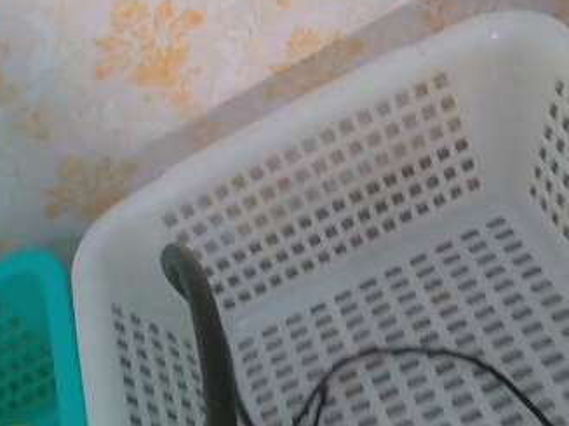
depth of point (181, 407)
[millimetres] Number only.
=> 327
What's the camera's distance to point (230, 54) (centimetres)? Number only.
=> 35.5
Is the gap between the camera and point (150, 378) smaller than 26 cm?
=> No
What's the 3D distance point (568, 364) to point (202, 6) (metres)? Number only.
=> 0.246
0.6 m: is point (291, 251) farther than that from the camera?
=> No
